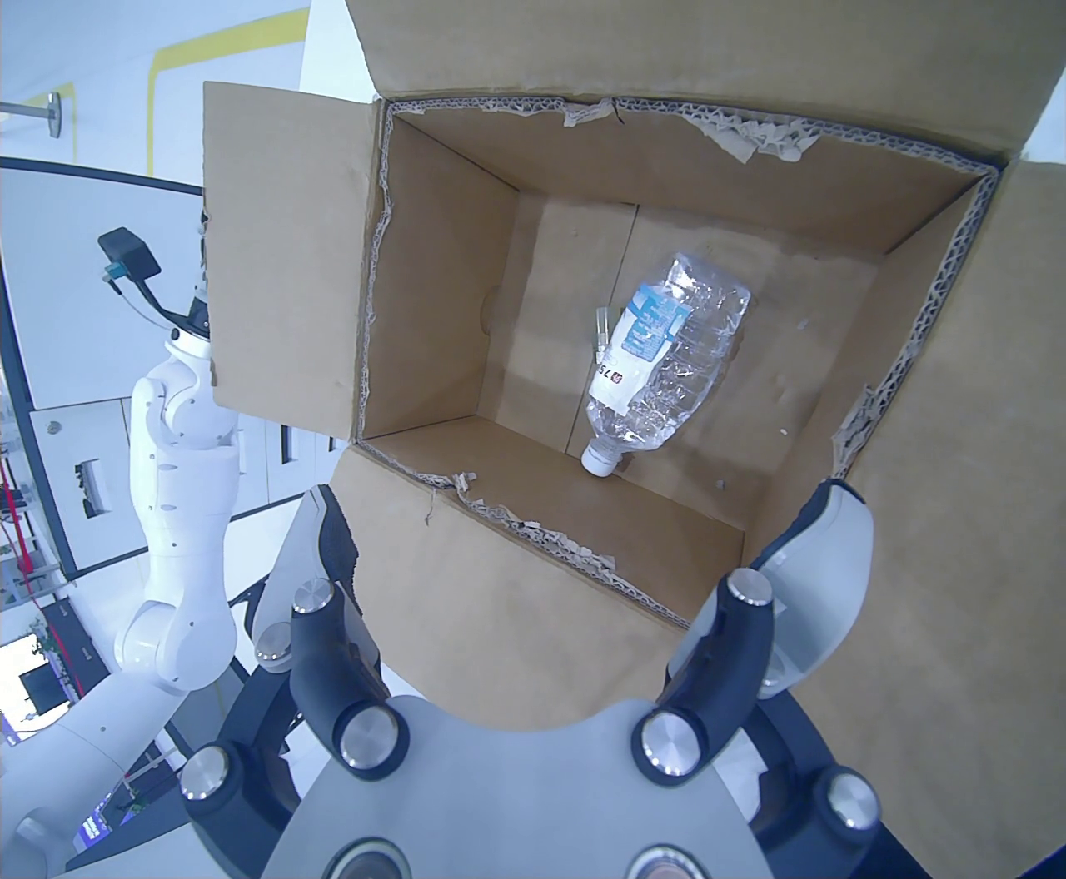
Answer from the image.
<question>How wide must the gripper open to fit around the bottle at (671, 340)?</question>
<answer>About 8.5 centimetres</answer>
